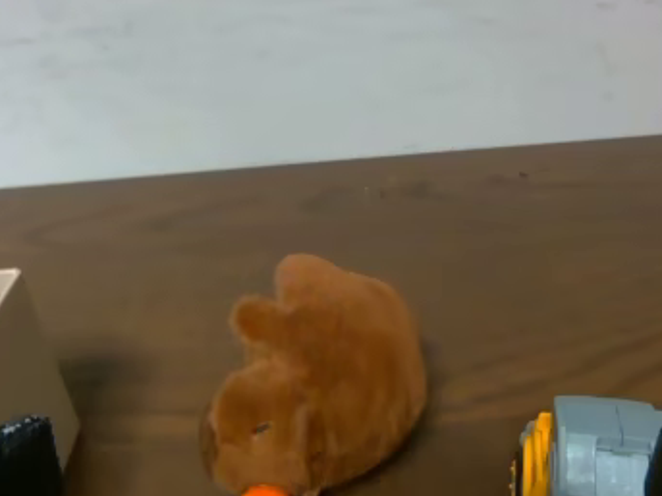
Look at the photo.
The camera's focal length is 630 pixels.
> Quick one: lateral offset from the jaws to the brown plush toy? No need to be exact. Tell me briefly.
0.01m to the left, roughly.
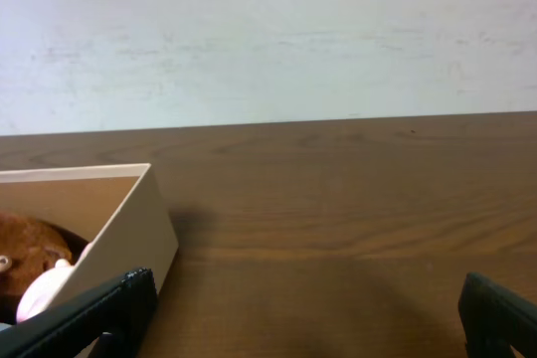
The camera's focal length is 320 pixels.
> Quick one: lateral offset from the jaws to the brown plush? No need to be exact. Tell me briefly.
0.23m to the left, roughly.
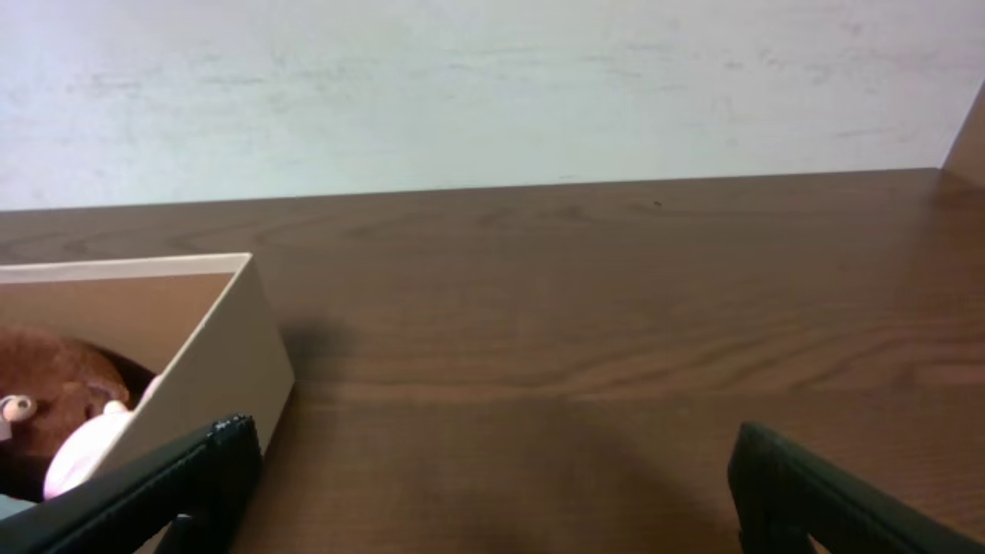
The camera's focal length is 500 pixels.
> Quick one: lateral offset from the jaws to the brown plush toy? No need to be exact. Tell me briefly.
0.23m to the left, roughly.
